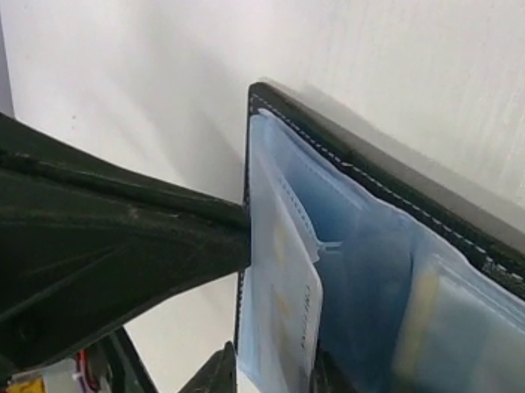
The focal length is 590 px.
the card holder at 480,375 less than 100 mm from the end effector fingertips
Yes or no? yes
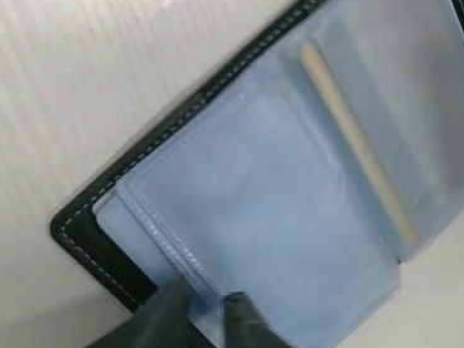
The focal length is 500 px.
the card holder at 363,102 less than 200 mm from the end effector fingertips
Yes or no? yes
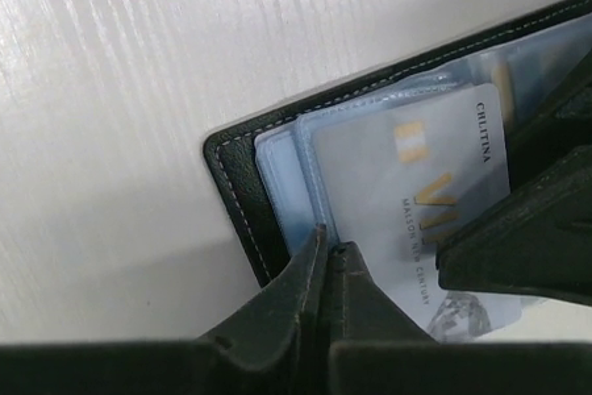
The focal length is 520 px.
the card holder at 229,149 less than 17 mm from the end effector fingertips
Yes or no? no
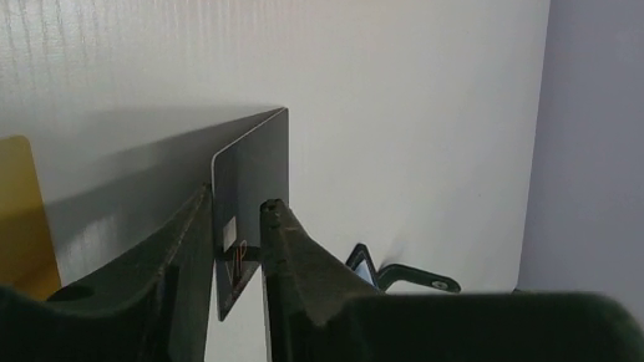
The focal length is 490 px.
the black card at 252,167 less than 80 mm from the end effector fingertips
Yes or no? yes
